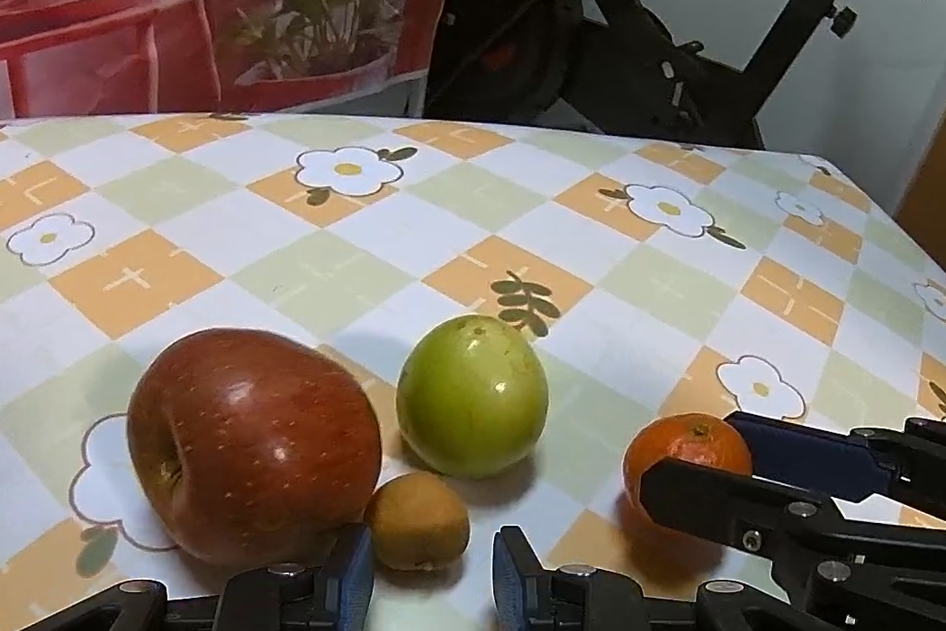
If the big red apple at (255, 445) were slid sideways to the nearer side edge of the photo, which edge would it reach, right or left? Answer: Left
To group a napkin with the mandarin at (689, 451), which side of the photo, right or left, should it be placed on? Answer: Right
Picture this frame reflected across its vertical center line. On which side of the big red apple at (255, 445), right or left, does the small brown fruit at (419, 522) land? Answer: Left
